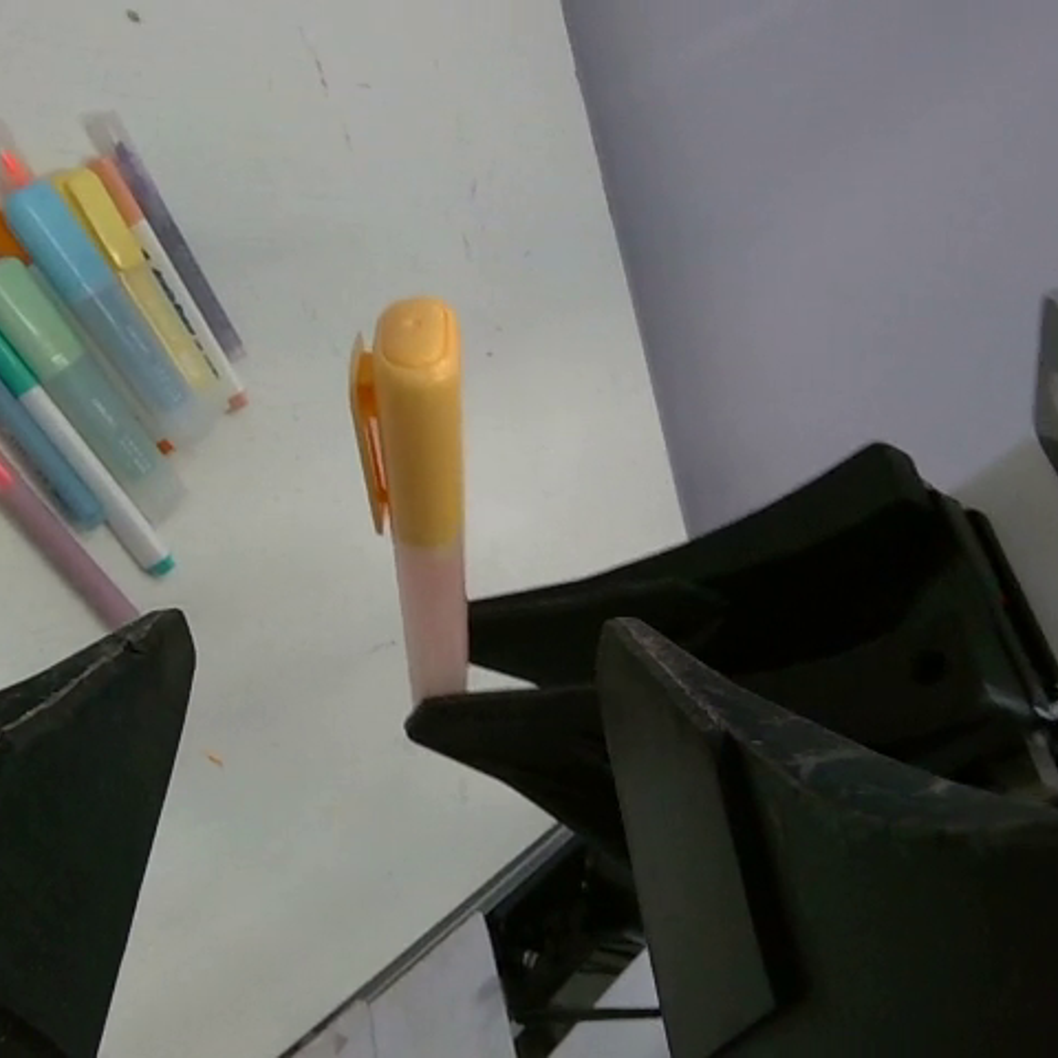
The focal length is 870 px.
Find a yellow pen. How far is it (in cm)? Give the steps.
Position in the image: (78, 186)
Endpoints: (71, 171), (223, 406)
Size in pixels = √((223 - 71)² + (406 - 171)²) = 280 px
True size ≈ 11.4 cm
Depth = focal length · true size / size in pixels = 870 · 11.4 / 280 = 35.4 cm
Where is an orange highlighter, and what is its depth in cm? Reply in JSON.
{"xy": [406, 380], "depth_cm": 13.3}
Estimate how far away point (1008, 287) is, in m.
0.573
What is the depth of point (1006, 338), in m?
0.581
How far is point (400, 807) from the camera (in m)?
0.464
